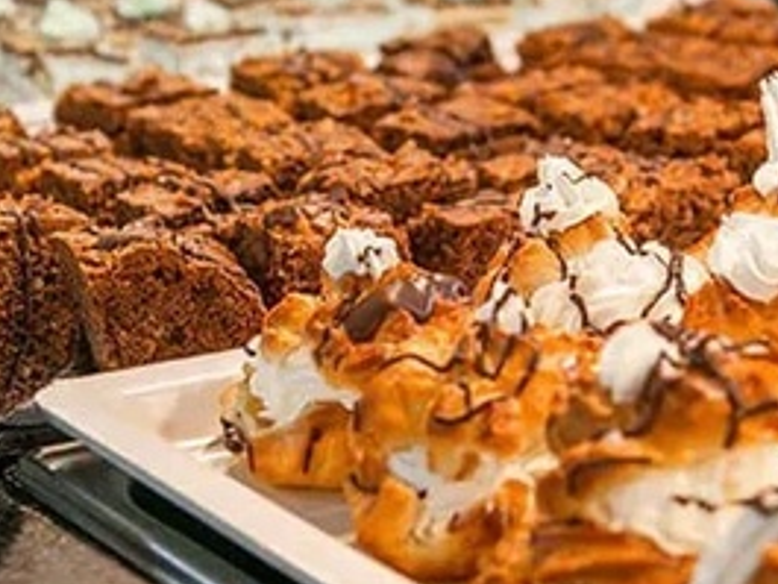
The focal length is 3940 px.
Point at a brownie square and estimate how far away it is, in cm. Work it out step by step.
Pixel: (157, 294)
Opposite edges: (57, 268), (262, 315)
Apparent size = sqrt((262 - 57)^2 + (315 - 268)^2) = 210 px
True size: about 6.0 cm
Distance from the camera = focal length * true size / apparent size = 3940 * 6.0 / 210 = 112.6 cm
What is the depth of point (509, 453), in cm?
98.3
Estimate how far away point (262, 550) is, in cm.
99.1
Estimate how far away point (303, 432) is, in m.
1.025
